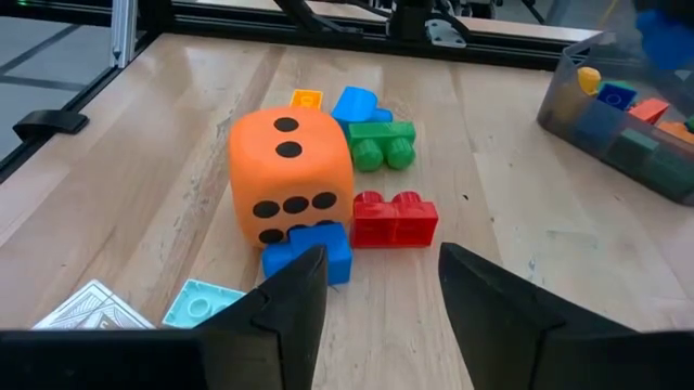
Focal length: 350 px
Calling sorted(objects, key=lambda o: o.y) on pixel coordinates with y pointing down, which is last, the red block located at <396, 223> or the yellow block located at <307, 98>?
The red block

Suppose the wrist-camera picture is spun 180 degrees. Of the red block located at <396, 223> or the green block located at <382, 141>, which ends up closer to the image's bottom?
The green block

